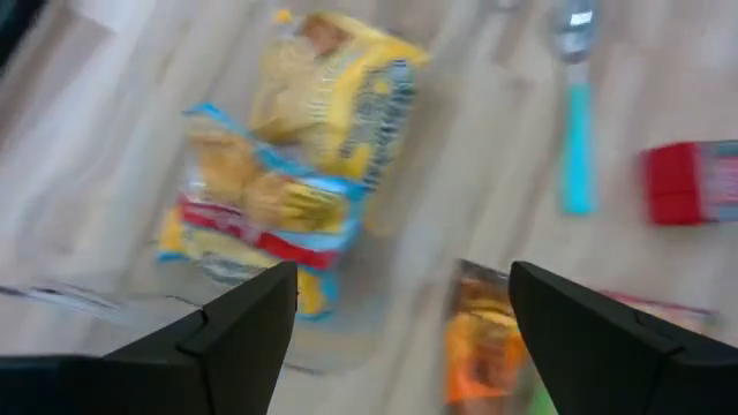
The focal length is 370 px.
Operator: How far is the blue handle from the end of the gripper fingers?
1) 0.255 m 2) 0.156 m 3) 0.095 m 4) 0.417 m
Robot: 1) 0.255 m
